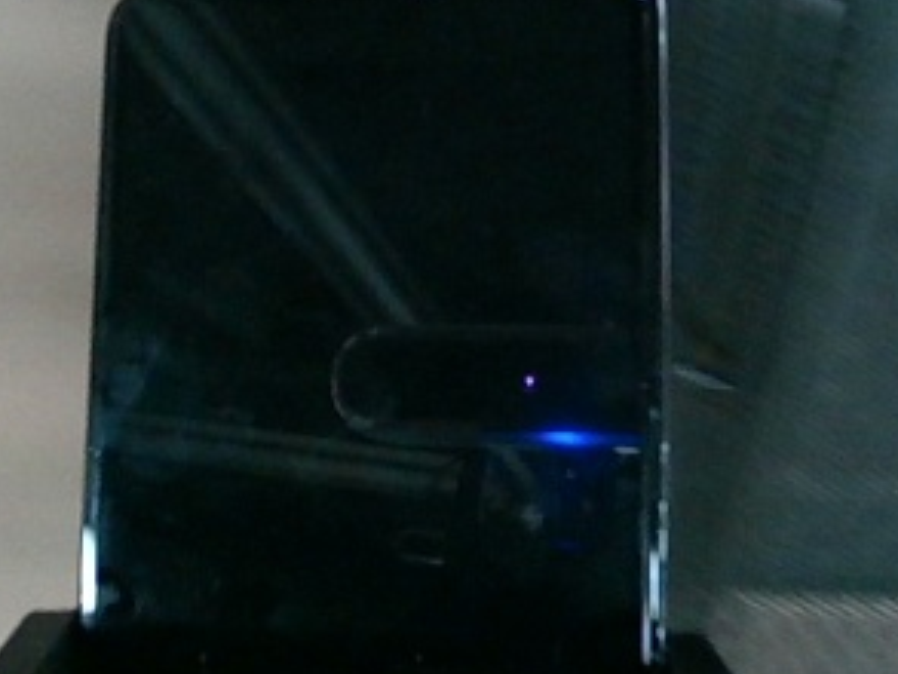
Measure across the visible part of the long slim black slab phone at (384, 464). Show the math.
Real size ≈ 6.6 cm
Edge pixels: (90, 464), (657, 464)
Size in pixels = 657 - 90 = 567 px
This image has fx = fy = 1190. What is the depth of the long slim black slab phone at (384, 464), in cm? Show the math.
Depth = focal length × real size / size in pixels = 1190 × 6.6 / 567 = 13.9 cm
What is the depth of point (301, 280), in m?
0.14
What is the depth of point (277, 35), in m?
0.14
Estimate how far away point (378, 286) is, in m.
0.14
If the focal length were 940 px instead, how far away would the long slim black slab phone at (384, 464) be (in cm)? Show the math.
Depth = focal length × real size / size in pixels = 940 × 6.6 / 567 = 10.9 cm
